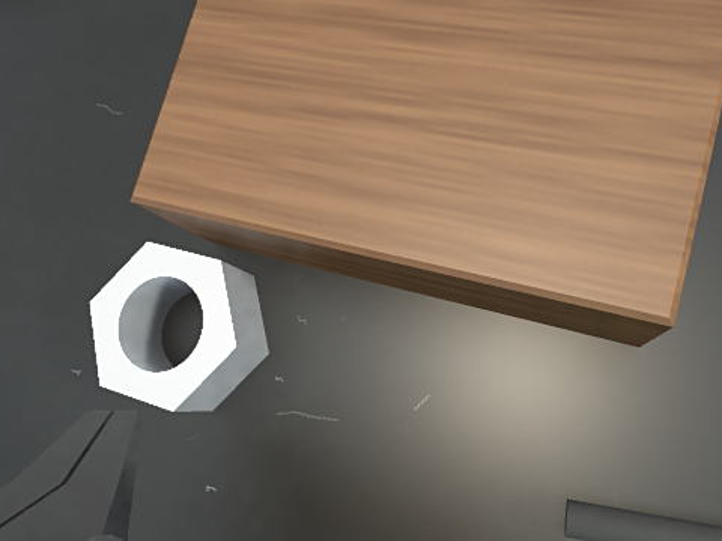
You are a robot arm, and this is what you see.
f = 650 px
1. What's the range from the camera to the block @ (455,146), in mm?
Maybe 106 mm.
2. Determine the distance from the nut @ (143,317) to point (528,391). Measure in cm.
That's roughly 8.5 cm.
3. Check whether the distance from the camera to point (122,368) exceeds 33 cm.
no
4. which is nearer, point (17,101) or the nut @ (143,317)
I'd say the nut @ (143,317).
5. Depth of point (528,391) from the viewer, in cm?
I'd say 12.9 cm.
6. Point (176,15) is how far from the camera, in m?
0.171 m, roughly.
